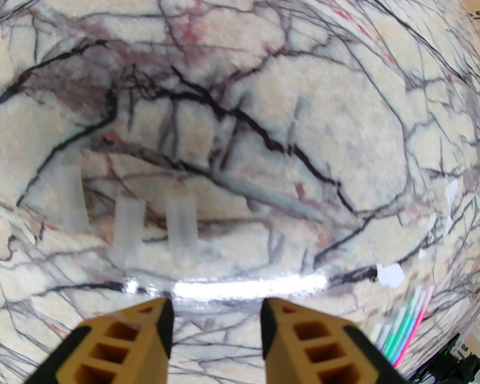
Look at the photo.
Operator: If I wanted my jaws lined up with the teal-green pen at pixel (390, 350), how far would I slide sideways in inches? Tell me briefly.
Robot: Just about 7.4 in to the right.
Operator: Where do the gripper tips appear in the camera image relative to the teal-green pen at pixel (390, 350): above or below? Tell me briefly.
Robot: In the camera image, the gripper tips are above the teal-green pen at pixel (390, 350).
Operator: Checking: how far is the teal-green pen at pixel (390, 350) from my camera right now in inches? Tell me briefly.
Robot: It's roughly 6.4 in from the lens.
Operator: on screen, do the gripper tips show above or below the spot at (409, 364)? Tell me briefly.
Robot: The gripper tips appear above the spot at (409, 364) in the photo.
